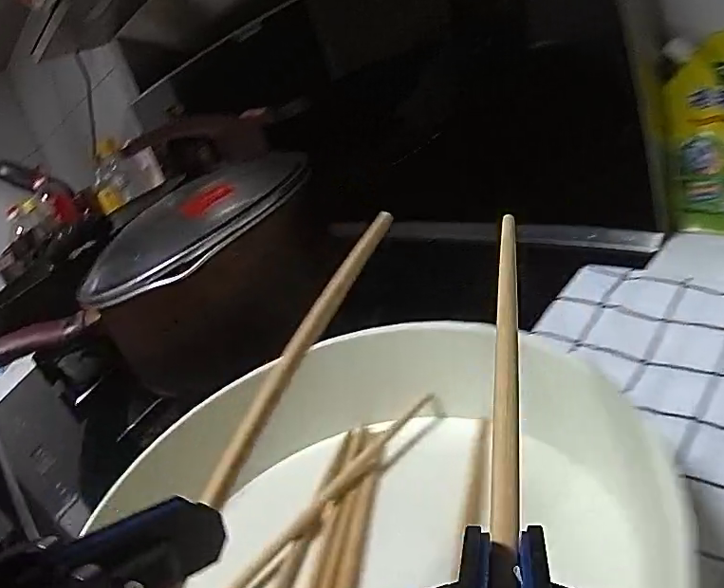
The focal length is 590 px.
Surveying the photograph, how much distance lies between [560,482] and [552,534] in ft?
0.092

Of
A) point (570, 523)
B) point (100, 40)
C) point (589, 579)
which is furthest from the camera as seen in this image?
point (100, 40)

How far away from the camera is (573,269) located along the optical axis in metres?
0.456

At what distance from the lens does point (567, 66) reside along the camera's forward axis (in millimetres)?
415

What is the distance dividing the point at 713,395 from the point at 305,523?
0.231 meters

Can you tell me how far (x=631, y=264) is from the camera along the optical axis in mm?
432

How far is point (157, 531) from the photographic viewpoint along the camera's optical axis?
142 millimetres

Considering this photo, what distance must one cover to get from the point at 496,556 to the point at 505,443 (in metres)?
0.033

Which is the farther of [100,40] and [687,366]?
[100,40]

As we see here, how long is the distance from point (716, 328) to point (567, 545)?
186 mm

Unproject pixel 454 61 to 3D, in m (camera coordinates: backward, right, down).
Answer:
(-0.488, 0.071, -0.210)

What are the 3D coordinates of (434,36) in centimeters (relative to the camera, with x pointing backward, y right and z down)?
(-48.8, 5.2, -23.4)

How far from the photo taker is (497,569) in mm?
106

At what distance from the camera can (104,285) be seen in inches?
14.02

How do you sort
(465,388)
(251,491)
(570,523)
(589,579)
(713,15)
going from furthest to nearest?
(713,15) > (251,491) > (465,388) > (570,523) > (589,579)

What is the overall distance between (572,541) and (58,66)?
150.1 centimetres

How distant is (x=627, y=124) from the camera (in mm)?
406

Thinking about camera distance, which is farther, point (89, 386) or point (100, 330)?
point (89, 386)

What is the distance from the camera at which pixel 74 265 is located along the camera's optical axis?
0.571 metres

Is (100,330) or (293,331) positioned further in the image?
(100,330)

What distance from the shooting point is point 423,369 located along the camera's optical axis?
305 mm

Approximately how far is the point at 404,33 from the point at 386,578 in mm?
458

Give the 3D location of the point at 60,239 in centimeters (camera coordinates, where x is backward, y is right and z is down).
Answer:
(-54.2, -31.2, -6.9)
